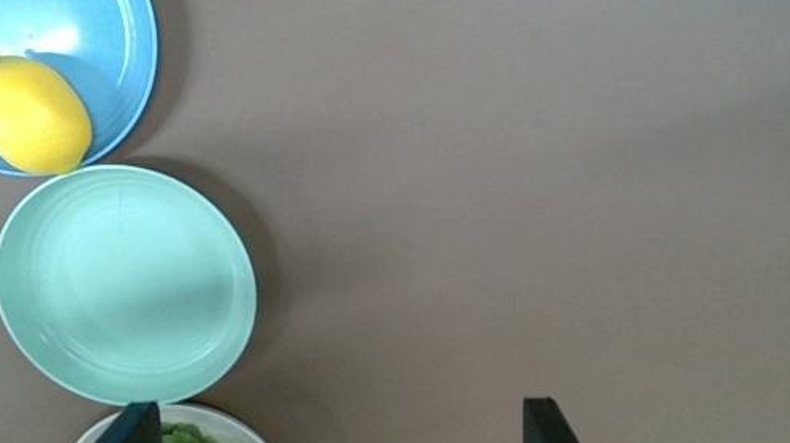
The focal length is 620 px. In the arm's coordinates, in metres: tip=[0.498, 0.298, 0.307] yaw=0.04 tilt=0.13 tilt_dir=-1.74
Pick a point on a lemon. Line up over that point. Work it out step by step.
Lemon: at (32, 114)
Where the gripper would land: (378, 165)
Offset right in the image ≈ -0.222 m
Offset up in the image ≈ 0.049 m
Image right, in the arm's axes = (cos(yaw), sin(yaw)) = (cos(0.04), sin(0.04)) = (0.999, 0.040)
Image up, in the arm's axes = (-sin(yaw), cos(yaw)) = (-0.040, 0.999)
Move = offset right * image right + offset up * image up = -0.222 * (0.999, 0.040) + 0.049 * (-0.040, 0.999) = (-0.224, 0.040) m
New position = tip + move = (0.498, 0.298) + (-0.224, 0.040) = (0.274, 0.338) m
Distance to move = sqrt((-0.224)^2 + 0.040^2) = 0.228 m
Already lined up (within 0.02 m)? 0.228 >= 0.02, so no
